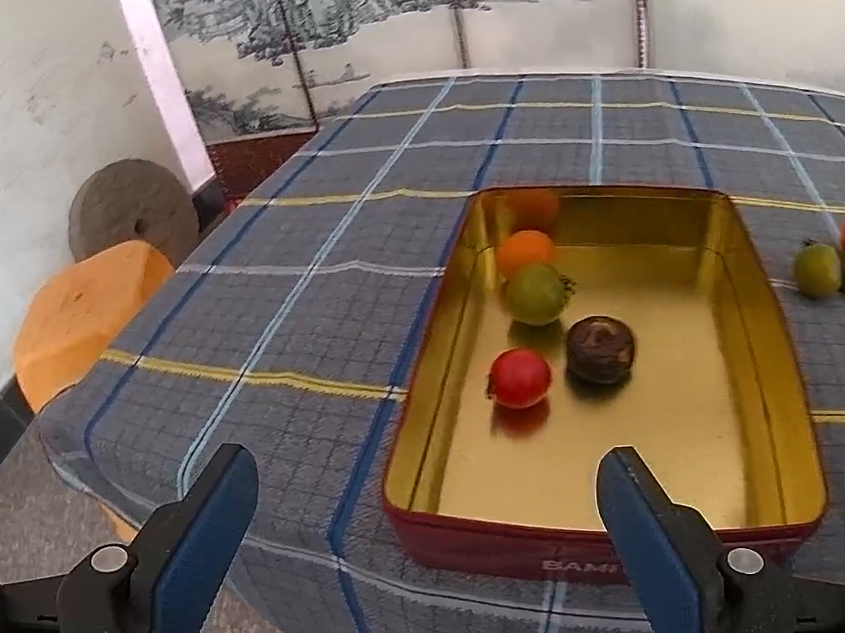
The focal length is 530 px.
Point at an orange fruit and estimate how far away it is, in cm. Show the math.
Location: (526, 250)
Edge pixels: (495, 263), (550, 239)
Size in pixels = sqrt((550 - 495)^2 + (263 - 239)^2) = 60 px
Actual size: about 3.8 cm
Depth = focal length * actual size / size in pixels = 530 * 3.8 / 60 = 33.6 cm
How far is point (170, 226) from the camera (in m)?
1.57
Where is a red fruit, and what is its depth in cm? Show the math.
Location: (519, 379)
Edge pixels: (488, 380), (552, 380)
Size in pixels = 552 - 488 = 64 px
Actual size: about 3.2 cm
Depth = focal length * actual size / size in pixels = 530 * 3.2 / 64 = 26.5 cm
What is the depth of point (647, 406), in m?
0.25
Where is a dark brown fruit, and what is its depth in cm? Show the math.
Location: (601, 349)
Edge pixels: (600, 316), (600, 384)
Size in pixels = 384 - 316 = 68 px
Actual size: about 3.6 cm
Depth = focal length * actual size / size in pixels = 530 * 3.6 / 68 = 28.1 cm
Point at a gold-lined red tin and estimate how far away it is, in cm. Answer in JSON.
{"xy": [788, 381], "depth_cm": 19.8}
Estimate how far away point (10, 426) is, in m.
1.15
